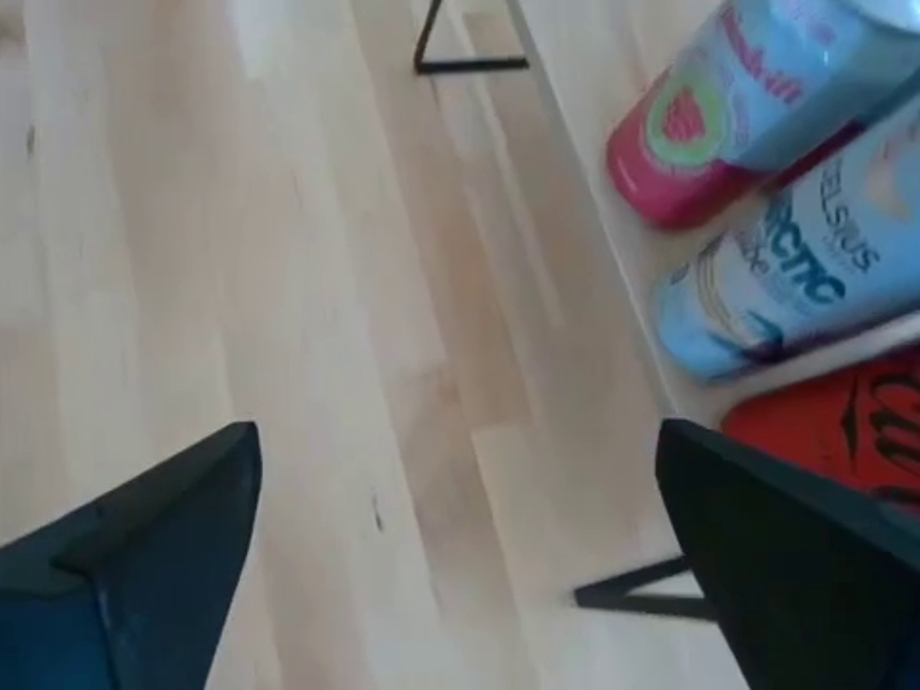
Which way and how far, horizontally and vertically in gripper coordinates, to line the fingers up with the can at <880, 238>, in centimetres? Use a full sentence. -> Aligning the claw with the can at <880, 238> in the tool frame takes 12.8 centimetres to the right and 2.2 centimetres up.
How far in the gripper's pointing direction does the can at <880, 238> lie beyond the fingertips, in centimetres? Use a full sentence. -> For the fingertips to be even with the can at <880, 238>, the arm must advance 8.2 centimetres.
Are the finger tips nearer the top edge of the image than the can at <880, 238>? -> No.
